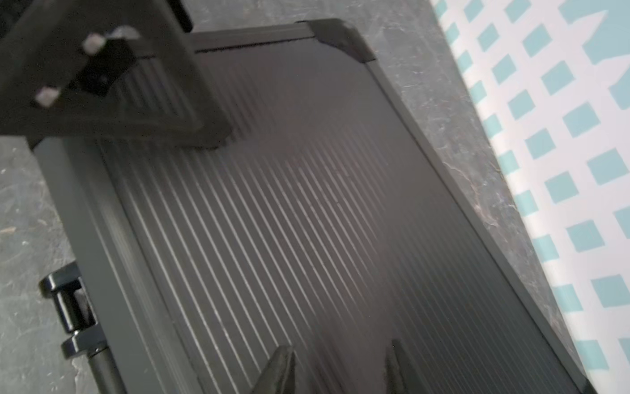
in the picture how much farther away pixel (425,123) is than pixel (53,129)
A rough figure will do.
approximately 27 cm
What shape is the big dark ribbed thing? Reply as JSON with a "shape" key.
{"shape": "rectangular"}
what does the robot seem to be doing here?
It looks like the gripper is positioned over a dark ribbed case or panel, maybe to handle it, but the exact task isn't clear.
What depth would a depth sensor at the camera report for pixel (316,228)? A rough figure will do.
approximately 15 cm
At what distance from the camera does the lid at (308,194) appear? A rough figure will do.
approximately 16 cm
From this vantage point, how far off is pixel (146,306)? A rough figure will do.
approximately 11 cm
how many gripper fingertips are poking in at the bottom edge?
two fingertips
